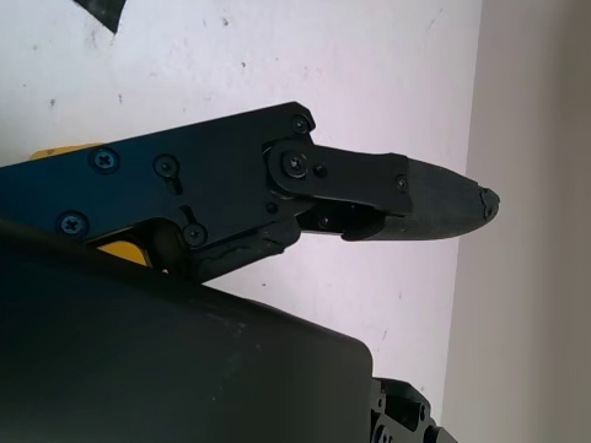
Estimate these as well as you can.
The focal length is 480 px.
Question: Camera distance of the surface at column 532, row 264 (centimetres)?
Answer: Approximately 76.2 centimetres

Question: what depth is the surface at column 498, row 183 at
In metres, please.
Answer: Approximately 0.804 metres

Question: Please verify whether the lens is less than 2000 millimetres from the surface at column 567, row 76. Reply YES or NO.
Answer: YES

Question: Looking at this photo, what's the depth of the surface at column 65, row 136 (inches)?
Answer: Approximately 8.0 inches

